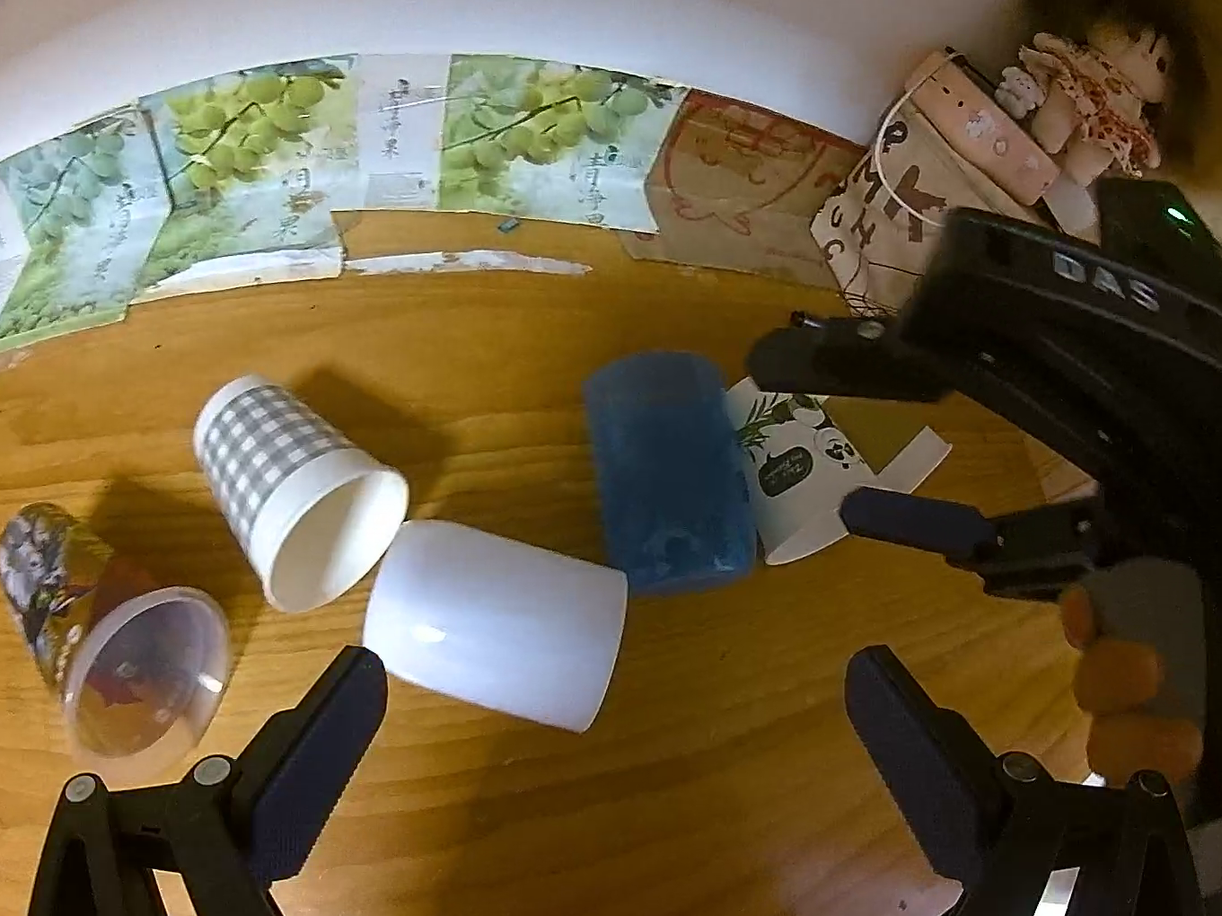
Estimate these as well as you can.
[request] Suppose a fan blew on the printed bag at (889,225) from the side that faces the centre of the picture. Which way would it get pushed, right or left?
[reply] Right.
[request] From the camera's view, which side of the grey checked cup at (296,490) should you push, left or right, to slide it toward the plain white cup at (496,622)?
[reply] Left.
[request] Measuring horizontal pixel position from the image's left edge, is the grey checked cup at (296,490) farther from that edge than the plain white cup at (496,622)?
[reply] No.
